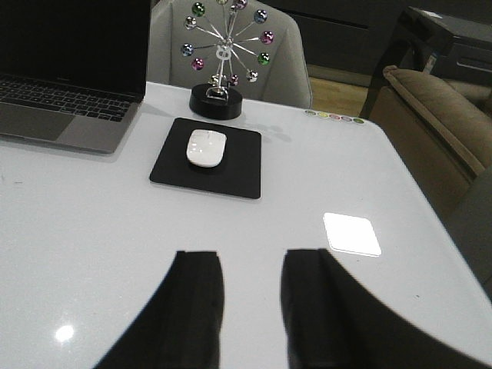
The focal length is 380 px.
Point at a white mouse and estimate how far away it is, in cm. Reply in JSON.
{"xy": [205, 147], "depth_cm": 59.7}
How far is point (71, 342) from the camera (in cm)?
33.7
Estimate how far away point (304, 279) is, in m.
0.100
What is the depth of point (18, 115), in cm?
59.8
